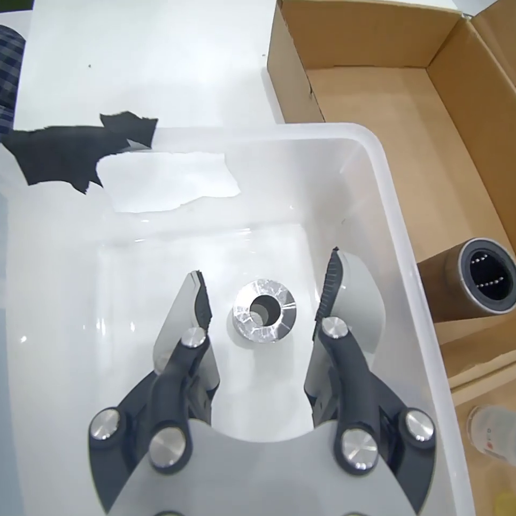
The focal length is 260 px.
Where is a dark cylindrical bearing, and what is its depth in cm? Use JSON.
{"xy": [470, 286], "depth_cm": 14.9}
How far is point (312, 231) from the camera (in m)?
0.210
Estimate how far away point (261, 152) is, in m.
0.136
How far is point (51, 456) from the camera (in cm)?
15.8
